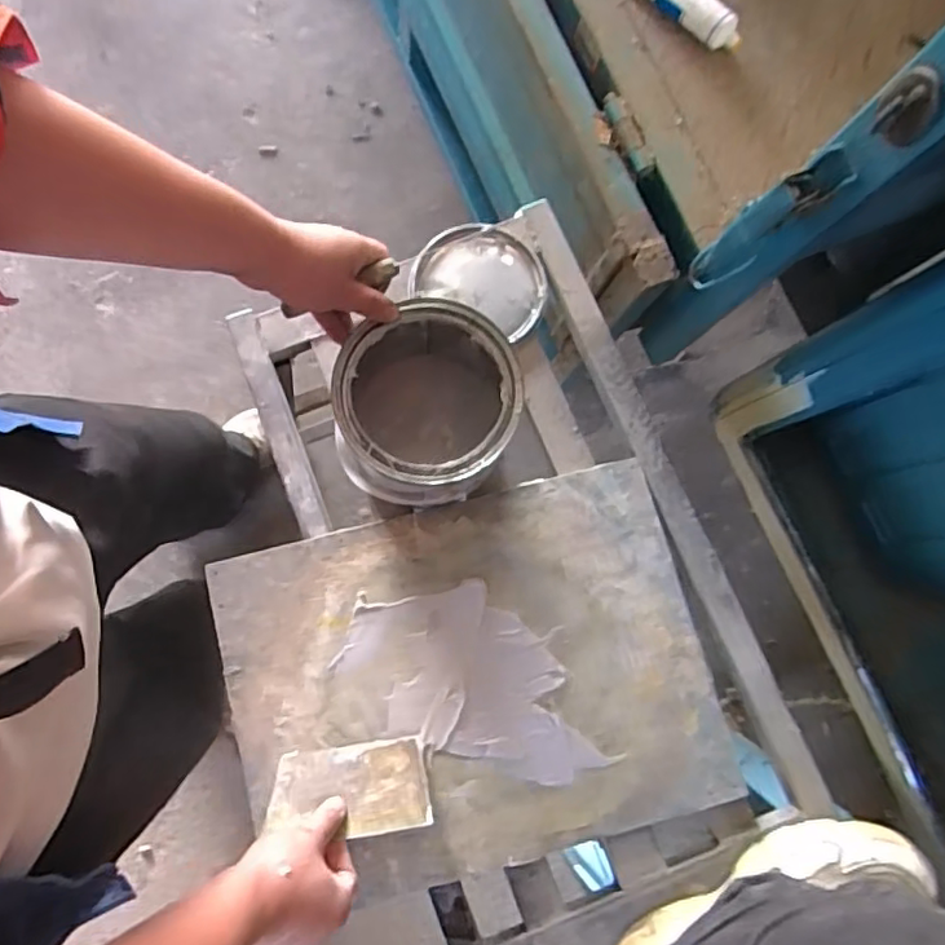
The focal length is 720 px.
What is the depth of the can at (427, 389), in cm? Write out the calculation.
Endpoints: (425, 296), (425, 508)
Physical size: about 19.8 cm
Size in the image = 508 - 296 = 212 px
Depth = focal length * physical size / size in the image = 720 * 19.8 / 212 = 67.2 cm
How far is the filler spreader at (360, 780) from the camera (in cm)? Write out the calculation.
Endpoints: (267, 805), (429, 783)
Physical size: about 14.4 cm
Size in the image = sqrt((429 - 267)^2 + (805 - 783)^2) = 163 px
Depth = focal length * physical size / size in the image = 720 * 14.4 / 163 = 63.6 cm
